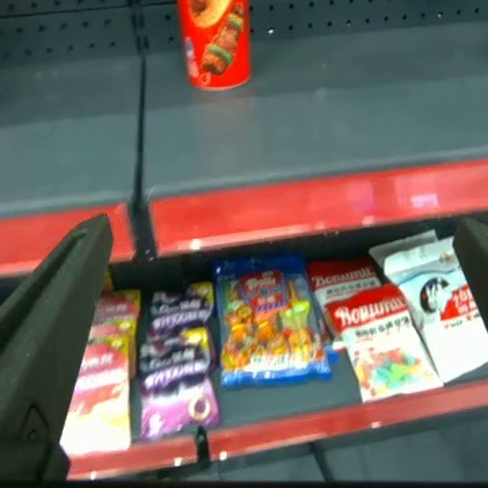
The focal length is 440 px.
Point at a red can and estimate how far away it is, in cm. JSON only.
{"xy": [216, 60], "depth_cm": 43.1}
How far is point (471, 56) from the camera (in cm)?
49.4
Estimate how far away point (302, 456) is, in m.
0.951
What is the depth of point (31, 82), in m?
0.490
